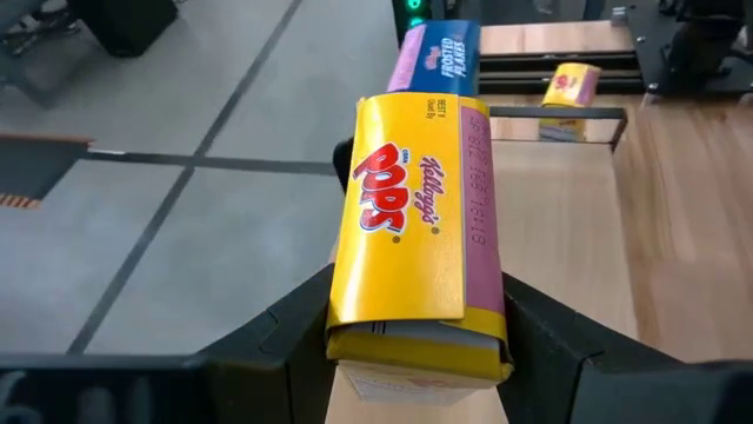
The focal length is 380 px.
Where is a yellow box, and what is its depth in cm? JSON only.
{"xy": [417, 329], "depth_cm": 7.8}
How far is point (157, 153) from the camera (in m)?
2.050
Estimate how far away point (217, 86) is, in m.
2.330
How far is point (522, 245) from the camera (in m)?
0.257
